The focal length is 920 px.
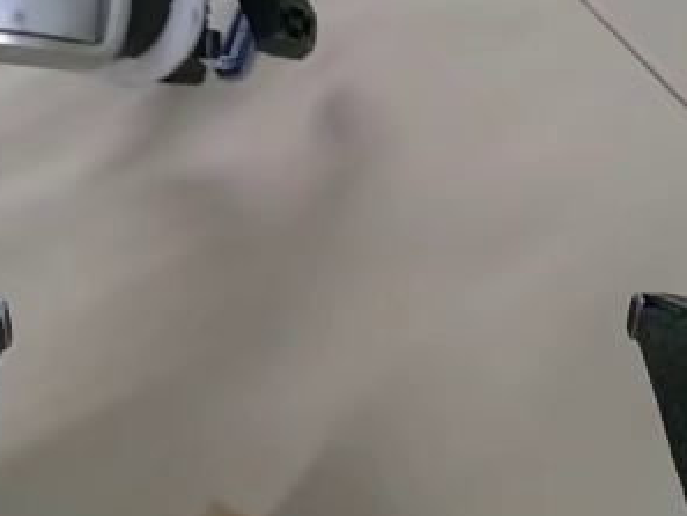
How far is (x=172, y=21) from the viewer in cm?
32.9

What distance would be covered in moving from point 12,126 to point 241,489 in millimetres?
245

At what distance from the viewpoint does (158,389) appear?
29.3 centimetres

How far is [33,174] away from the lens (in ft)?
1.29

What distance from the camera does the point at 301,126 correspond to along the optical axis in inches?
16.45

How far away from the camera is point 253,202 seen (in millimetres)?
373

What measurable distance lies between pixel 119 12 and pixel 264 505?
16.4 cm

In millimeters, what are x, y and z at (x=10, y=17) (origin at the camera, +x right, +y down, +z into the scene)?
(-101, -72, 268)

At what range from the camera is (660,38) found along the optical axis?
0.48m

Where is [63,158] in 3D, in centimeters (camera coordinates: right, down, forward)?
(-12.6, -4.5, 40.2)

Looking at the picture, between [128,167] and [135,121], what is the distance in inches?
1.53

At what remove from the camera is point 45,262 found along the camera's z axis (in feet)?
1.14

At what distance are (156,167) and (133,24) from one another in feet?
0.31

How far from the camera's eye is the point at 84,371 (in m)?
0.30

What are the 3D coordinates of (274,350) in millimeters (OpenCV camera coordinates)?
(-24, 31, 306)

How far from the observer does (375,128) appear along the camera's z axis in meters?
0.42

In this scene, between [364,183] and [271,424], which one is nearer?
[271,424]

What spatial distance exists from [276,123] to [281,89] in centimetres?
3.3
